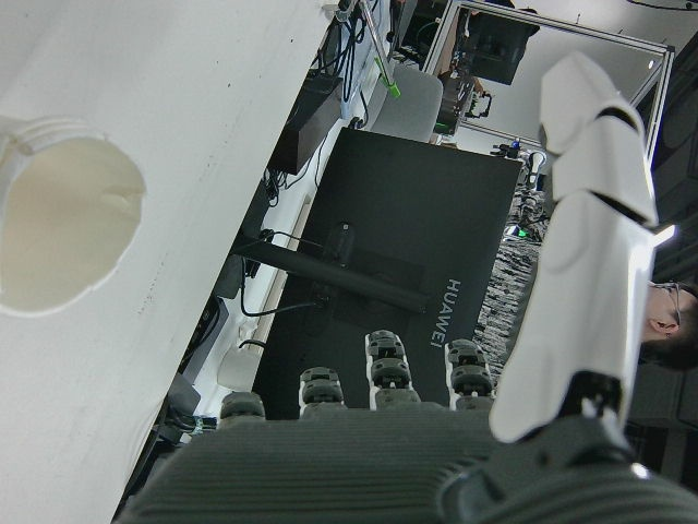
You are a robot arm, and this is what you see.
<question>Please tell me the depth of the spot at x=265, y=296 as seen from the camera. Use mm.</question>
<answer>1105 millimetres</answer>
<question>Please tell me the depth of the spot at x=408, y=171 as seen from the camera. Use mm.</question>
<answer>833 millimetres</answer>
<question>Please tell me the depth of the spot at x=584, y=318 as seen from the camera. Use mm.</question>
<answer>89 millimetres</answer>
<question>Please tell me the depth of the spot at x=11, y=164 as seen from the camera. Use mm.</question>
<answer>164 millimetres</answer>
<question>Please tell me the depth of the spot at x=182, y=107 as seen from the camera. Use mm.</question>
<answer>446 millimetres</answer>
